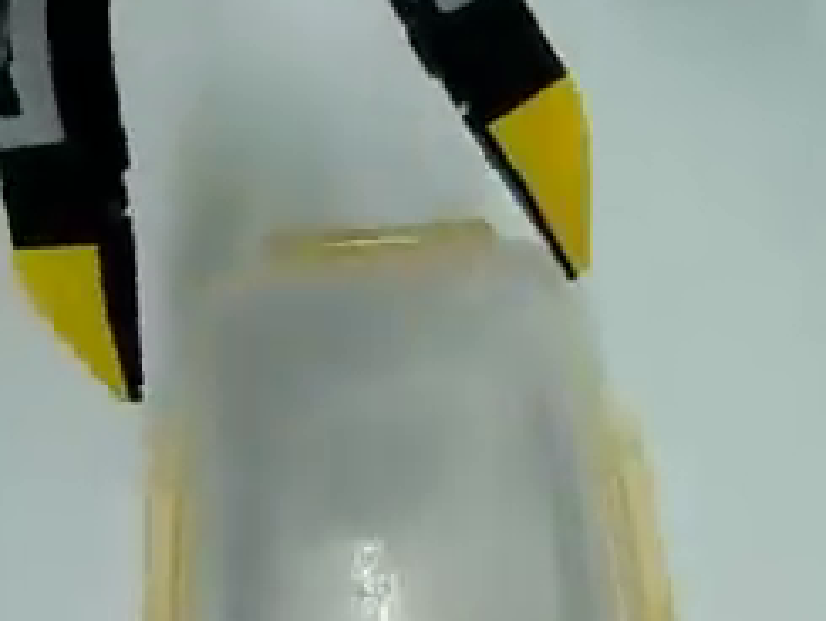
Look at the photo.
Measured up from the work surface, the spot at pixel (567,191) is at 11.6 cm.
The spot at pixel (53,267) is 10.9 cm above the work surface.
